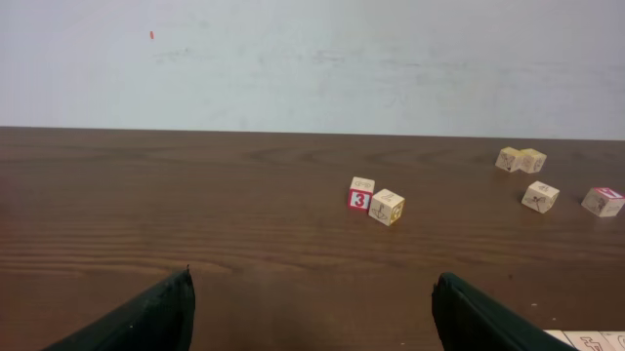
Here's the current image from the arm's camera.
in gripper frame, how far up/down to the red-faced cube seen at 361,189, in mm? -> 120 mm down.
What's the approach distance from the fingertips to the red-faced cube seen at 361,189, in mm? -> About 283 mm.
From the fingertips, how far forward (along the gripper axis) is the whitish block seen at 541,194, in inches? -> About 11.8 in.
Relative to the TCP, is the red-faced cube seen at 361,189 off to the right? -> Yep.
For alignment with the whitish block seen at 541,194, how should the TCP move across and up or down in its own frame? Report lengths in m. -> 0.306 m right and 0.136 m down.
